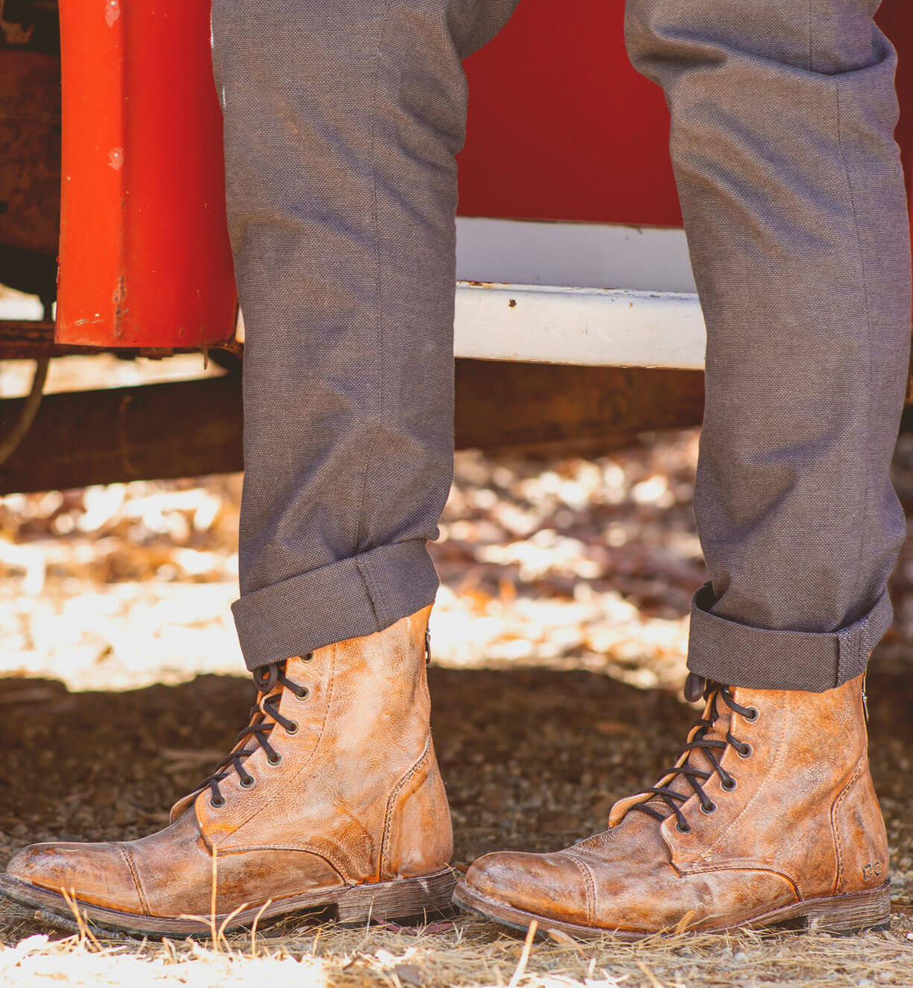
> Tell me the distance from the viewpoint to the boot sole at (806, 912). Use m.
1.23 m.
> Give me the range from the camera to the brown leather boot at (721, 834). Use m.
1.21 m.
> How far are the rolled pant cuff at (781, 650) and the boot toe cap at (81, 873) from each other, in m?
0.51 m.
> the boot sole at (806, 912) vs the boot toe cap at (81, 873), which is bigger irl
The boot sole.
